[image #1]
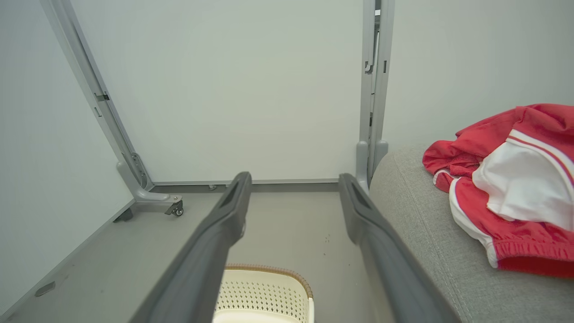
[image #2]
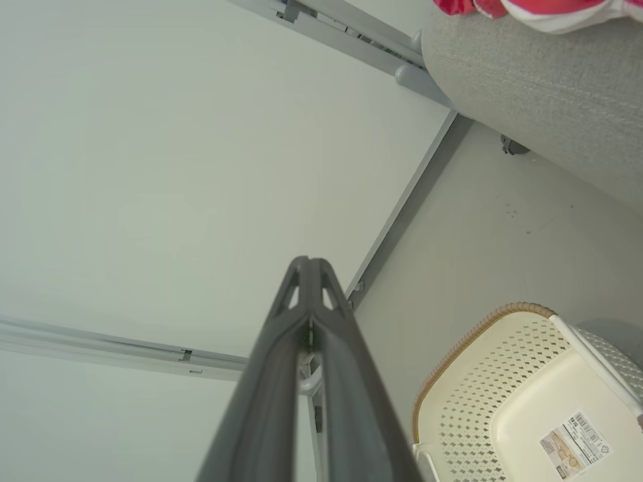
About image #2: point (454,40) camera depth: 0.340 meters.
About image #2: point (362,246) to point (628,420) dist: 0.619 meters.
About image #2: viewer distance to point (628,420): 0.390 meters.
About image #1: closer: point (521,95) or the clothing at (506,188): The clothing at (506,188).
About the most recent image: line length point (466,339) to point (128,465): 0.783 meters.
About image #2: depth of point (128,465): 0.707 meters.
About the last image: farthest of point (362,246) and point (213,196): Point (362,246).
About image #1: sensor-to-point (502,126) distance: 0.302 meters.
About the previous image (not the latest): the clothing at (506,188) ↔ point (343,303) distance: 0.442 meters.
